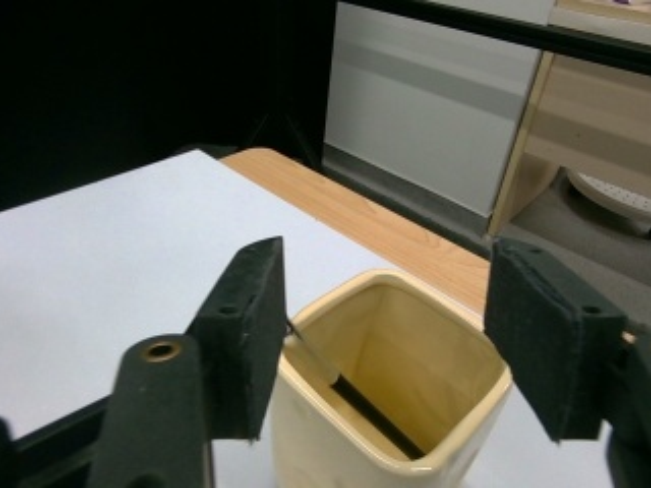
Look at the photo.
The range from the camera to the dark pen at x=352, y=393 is 19.2 centimetres.
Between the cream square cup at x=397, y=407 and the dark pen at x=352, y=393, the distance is 6.4 centimetres.
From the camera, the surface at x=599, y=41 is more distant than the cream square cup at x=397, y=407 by 54.7 centimetres.
